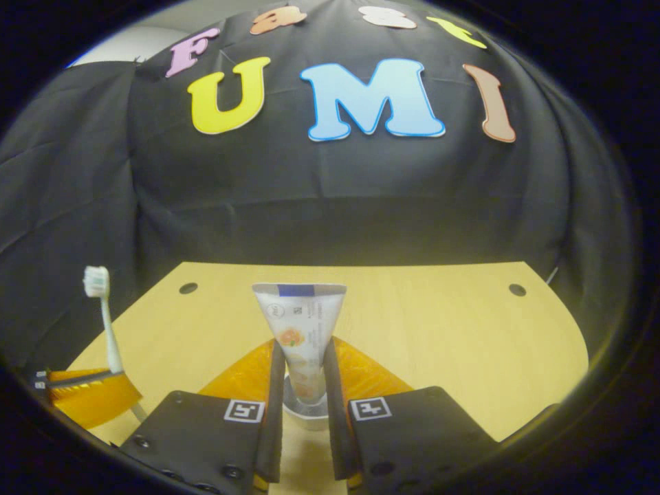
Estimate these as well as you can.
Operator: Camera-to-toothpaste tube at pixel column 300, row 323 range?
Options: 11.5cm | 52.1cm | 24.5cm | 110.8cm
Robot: 11.5cm
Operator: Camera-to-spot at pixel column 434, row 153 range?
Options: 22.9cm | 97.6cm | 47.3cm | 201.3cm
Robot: 47.3cm
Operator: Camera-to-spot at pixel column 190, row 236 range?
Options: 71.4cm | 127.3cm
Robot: 71.4cm
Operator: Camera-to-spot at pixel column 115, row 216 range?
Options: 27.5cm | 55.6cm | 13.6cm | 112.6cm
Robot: 55.6cm
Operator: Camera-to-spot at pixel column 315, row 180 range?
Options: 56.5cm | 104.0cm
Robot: 56.5cm
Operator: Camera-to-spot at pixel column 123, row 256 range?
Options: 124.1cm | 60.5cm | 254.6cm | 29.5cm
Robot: 60.5cm
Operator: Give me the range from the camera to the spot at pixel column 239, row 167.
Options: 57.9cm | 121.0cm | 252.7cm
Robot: 57.9cm
